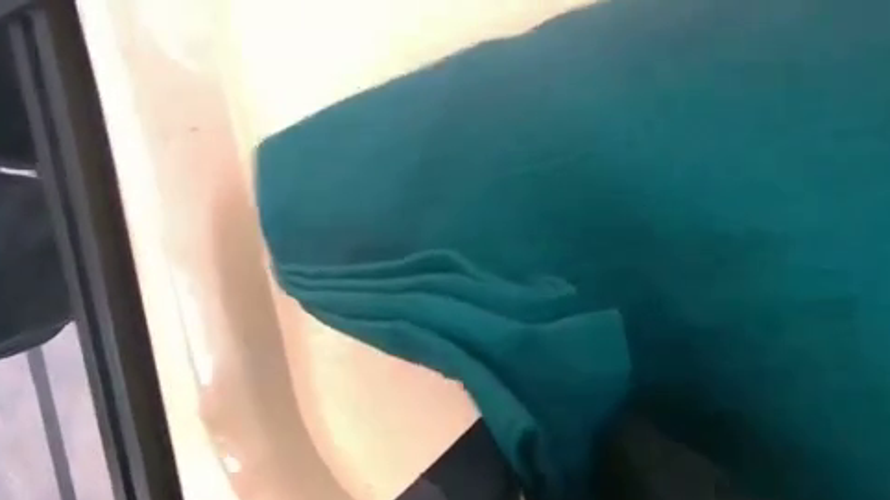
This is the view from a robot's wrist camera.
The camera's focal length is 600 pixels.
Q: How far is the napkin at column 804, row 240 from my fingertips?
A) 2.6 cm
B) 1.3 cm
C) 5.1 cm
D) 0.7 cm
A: C
